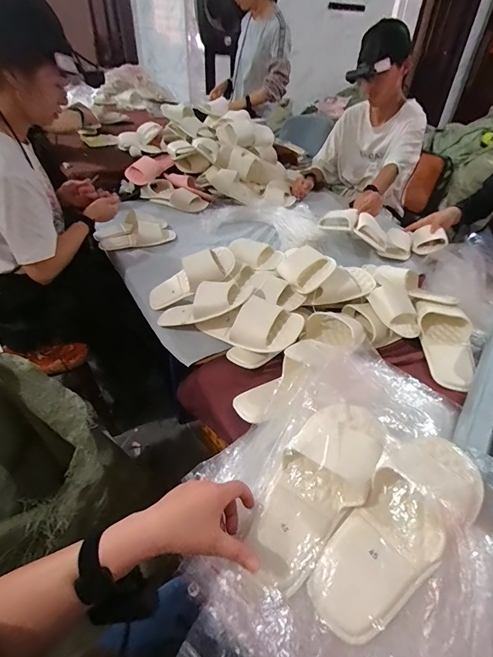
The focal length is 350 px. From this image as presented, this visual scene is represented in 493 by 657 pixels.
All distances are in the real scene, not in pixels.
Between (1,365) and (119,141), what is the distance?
1.374 meters

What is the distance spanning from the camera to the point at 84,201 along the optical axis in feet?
3.465

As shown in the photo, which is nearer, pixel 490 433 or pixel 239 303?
pixel 490 433

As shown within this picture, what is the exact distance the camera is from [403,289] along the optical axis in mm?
843

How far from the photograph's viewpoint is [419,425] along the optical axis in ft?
1.835

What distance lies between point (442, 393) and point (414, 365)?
83 millimetres

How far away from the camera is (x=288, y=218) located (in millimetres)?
1220

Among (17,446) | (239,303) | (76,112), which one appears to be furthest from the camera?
(76,112)

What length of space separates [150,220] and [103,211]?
191 millimetres

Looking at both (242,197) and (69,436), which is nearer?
(69,436)

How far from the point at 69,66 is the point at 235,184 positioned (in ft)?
2.222

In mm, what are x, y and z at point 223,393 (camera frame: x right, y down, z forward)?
(-45, 126, 677)

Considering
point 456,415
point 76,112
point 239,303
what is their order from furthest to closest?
point 76,112 → point 239,303 → point 456,415

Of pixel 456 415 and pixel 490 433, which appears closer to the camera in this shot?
pixel 490 433

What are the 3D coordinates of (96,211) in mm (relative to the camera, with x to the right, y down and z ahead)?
(-434, -339, 1007)

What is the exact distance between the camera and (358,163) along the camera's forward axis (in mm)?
1724

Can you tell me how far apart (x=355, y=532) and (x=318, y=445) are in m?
0.111

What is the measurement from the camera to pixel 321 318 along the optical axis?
2.746 feet

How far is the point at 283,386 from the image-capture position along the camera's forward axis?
58.4 cm

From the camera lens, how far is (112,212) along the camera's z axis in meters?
1.041

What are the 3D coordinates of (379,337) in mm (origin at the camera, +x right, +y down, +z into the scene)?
(300, 20, 785)

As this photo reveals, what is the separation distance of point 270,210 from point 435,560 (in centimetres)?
116.8

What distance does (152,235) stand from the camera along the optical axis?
3.757ft
